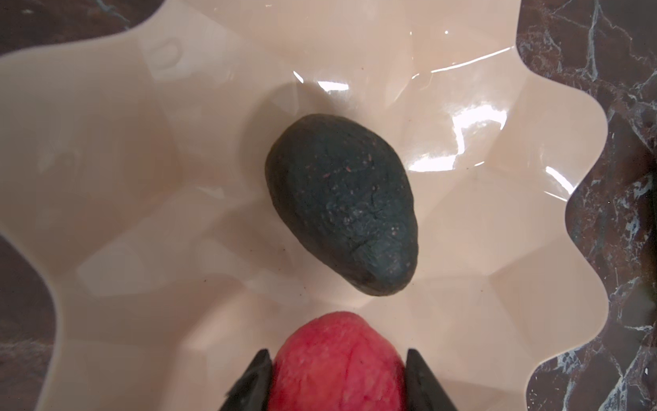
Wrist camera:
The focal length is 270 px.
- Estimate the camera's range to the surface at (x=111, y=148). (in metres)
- around 0.086 metres
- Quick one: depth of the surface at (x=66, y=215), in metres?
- around 0.079 metres
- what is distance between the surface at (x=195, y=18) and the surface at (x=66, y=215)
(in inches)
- around 2.7 inches
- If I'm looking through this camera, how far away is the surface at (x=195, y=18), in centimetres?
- around 9.2 centimetres
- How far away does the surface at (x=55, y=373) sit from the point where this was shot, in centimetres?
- around 7.8 centimetres
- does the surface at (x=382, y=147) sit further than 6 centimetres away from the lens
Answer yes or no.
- yes
